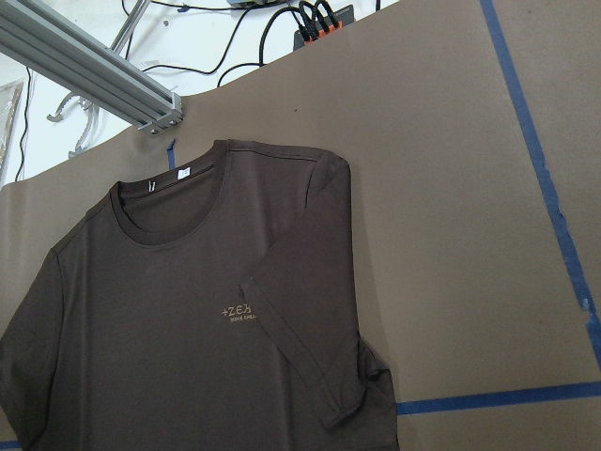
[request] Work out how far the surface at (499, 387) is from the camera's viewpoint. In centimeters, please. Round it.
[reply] approximately 34 cm
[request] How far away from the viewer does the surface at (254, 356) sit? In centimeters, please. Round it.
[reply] approximately 44 cm
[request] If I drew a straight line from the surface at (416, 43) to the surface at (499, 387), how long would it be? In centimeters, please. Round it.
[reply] approximately 33 cm
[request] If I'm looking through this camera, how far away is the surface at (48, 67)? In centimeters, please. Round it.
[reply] approximately 44 cm
